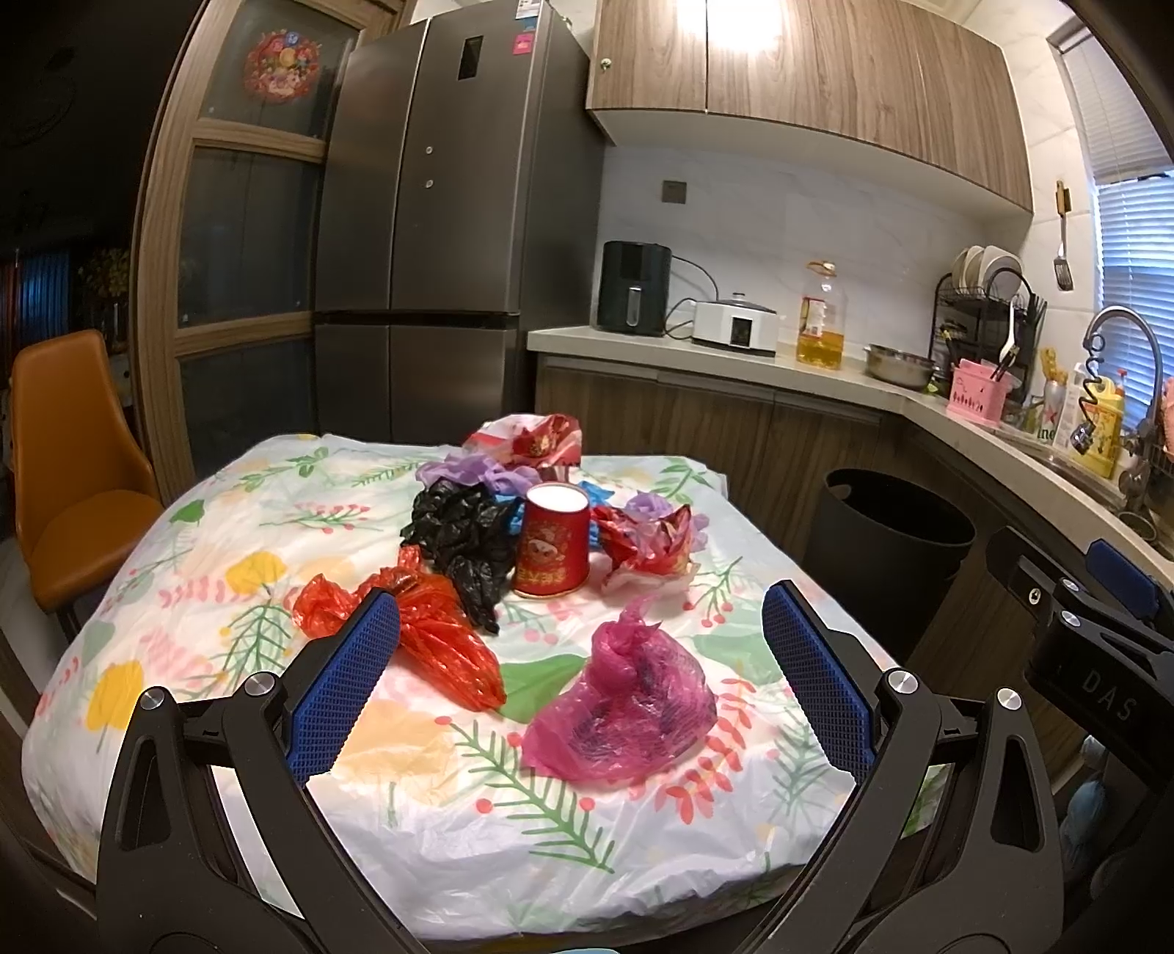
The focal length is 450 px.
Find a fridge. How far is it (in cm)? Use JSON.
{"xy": [458, 216], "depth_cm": 94.4}
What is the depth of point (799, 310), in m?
1.39
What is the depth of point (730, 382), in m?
1.03
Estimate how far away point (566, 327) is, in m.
1.39
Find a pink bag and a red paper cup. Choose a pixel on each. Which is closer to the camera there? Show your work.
Pink bag: pixel (642, 704), depth: about 23.7 cm
Red paper cup: pixel (556, 521), depth: about 34.6 cm
Compare the depths: 23.7 < 34.6
Closer: pink bag
